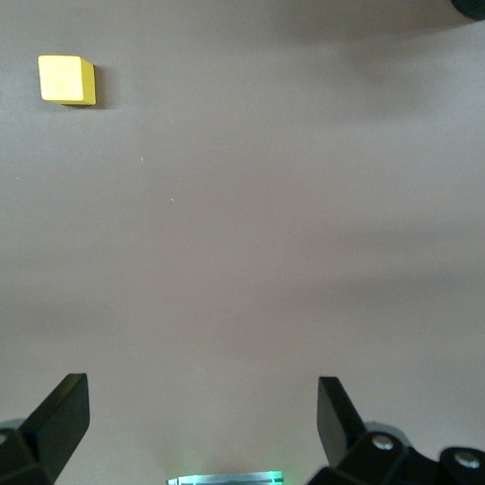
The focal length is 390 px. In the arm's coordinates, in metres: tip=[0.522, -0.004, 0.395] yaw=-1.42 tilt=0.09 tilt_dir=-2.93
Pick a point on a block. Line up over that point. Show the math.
Block: at (67, 80)
Where the gripper would land: (220, 227)
Error right in the picture ≈ -0.176 m
Error up in the picture ≈ 0.189 m
Picture right, in the arm's axes = (cos(yaw), sin(yaw)) = (cos(-1.42), sin(-1.42)) = (0.150, -0.989)
Picture up, in the arm's axes = (-sin(yaw), cos(yaw)) = (0.989, 0.150)
Move = error right · picture right + error up · picture up = -0.176 · (0.150, -0.989) + 0.189 · (0.989, 0.150) = (0.161, 0.202) m
Target = tip + move = (0.522, -0.004) + (0.161, 0.202) = (0.683, 0.198) m
Distance to move = √(0.161² + 0.202²) = 0.258 m
Lined up before the move (within 0.02 m)? 0.258 ≥ 0.02, so no
